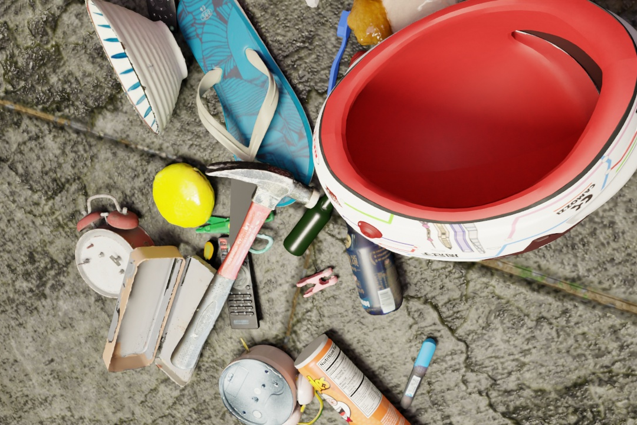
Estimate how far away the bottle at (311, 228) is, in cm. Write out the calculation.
Edges: (329, 200), (288, 252)
Real span parallel to the image plane ≈ 8.6 cm
Apparent span = √((329 − 288)² + (252 − 200)²) = 66 px
Focal length ≈ 540 px
Distance from the camera = focal length × real span / apparent span = 540 × 8.6 / 66 = 70.4 cm
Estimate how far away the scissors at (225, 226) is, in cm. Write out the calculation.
Edges: (198, 227), (272, 220)
Real span parallel to the image plane ≈ 10.3 cm
Apparent span = √((272 − 198)² + (227 − 220)²) = 74 px
Distance from the camera = focal length × real span / apparent span = 540 × 10.3 / 74 = 75.2 cm
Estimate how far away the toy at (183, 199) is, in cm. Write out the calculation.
Edges: (183, 162), (183, 227)
Real span parallel to the image plane ≈ 9.0 cm
Apparent span = 227 − 162 = 65 px
Distance from the camera = focal length × real span / apparent span = 540 × 9.0 / 65 = 74.8 cm
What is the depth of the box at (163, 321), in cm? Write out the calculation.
Edges: (172, 246), (143, 367)
Real span parallel to the image plane ≈ 18.2 cm
Apparent span = √((172 − 143)² + (367 − 246)²) = 124 px
Distance from the camera = focal length × real span / apparent span = 540 × 18.2 / 124 = 79.3 cm
